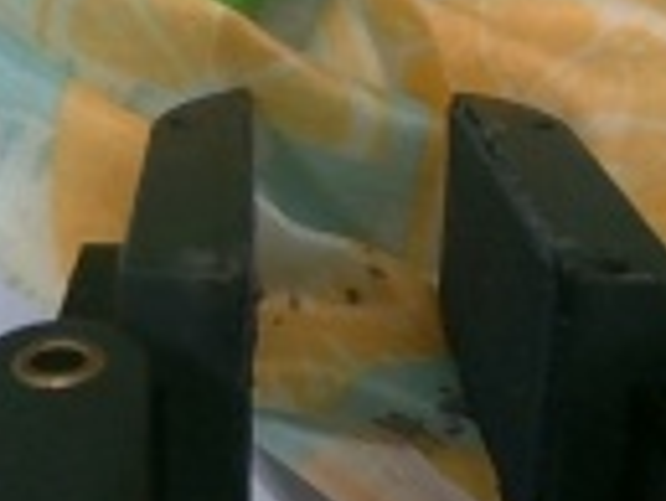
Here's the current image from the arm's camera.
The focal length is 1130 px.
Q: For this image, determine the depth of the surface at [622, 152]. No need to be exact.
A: 10 centimeters.
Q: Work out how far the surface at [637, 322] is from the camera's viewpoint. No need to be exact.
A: 7 centimeters.
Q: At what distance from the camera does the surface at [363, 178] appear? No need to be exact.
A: 10 centimeters.
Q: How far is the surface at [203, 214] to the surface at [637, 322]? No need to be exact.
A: 3 centimeters.
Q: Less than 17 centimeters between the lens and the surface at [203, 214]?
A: Yes.
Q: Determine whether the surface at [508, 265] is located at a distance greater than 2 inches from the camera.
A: Yes.
